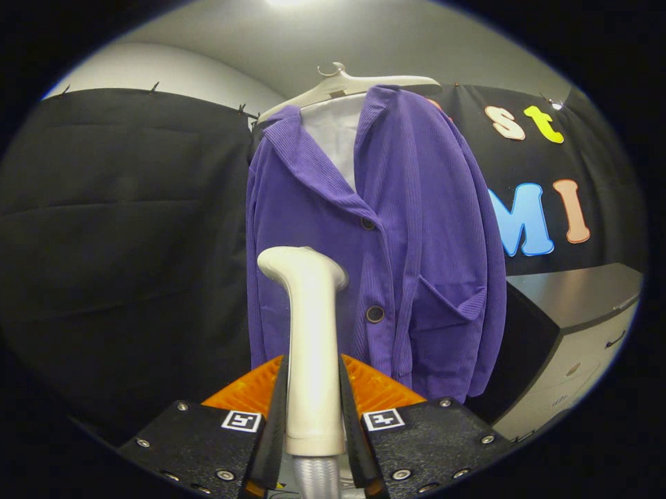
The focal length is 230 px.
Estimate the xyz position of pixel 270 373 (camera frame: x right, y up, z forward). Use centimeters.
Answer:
(-3.3, -7.9, 10.4)

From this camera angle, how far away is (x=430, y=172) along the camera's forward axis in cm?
25.7

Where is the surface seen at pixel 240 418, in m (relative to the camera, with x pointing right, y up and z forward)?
(-0.032, -0.071, 0.055)

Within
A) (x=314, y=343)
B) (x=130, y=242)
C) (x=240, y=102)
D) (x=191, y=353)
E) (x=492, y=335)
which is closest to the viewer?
(x=314, y=343)

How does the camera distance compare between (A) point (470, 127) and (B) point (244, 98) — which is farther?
(B) point (244, 98)

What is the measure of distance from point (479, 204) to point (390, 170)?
13.0cm

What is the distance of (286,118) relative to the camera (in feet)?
1.01

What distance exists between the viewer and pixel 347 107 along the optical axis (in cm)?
30.3

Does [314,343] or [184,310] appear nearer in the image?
[314,343]

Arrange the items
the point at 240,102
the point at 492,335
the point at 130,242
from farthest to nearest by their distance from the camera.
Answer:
the point at 240,102, the point at 130,242, the point at 492,335

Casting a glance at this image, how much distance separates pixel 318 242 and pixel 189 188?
2.376ft

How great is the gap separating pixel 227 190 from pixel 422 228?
89.1 cm

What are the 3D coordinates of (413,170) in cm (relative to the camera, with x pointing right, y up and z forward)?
(10.3, 11.4, 25.7)

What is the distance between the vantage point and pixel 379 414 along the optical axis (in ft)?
0.20

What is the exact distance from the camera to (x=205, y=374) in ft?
2.18

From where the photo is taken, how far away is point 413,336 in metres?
0.25

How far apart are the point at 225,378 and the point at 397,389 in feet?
3.11

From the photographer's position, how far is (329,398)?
0.285 ft

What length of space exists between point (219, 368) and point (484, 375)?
906 mm

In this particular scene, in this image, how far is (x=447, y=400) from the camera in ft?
0.20

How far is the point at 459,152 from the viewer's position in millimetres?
248

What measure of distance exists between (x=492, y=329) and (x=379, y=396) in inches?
9.93
